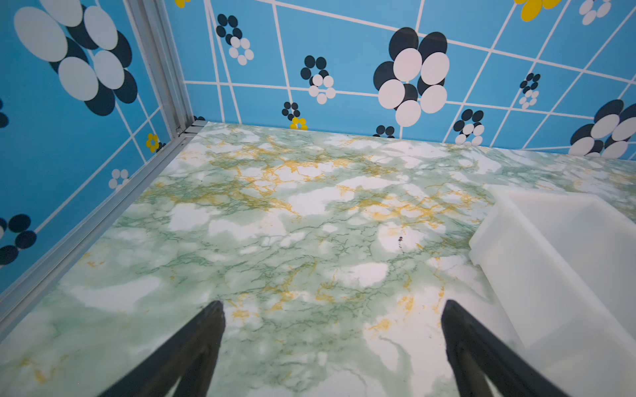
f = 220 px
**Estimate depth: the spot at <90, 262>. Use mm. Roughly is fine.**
Roughly 207 millimeters

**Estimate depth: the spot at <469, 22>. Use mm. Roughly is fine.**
Roughly 395 millimeters

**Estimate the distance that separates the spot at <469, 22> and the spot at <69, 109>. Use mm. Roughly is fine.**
Roughly 599 millimeters

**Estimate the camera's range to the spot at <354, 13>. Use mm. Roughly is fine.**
Roughly 377 millimeters

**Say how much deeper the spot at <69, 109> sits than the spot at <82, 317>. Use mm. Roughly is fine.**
Roughly 86 millimeters

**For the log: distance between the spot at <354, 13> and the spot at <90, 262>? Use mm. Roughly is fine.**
Roughly 461 millimeters

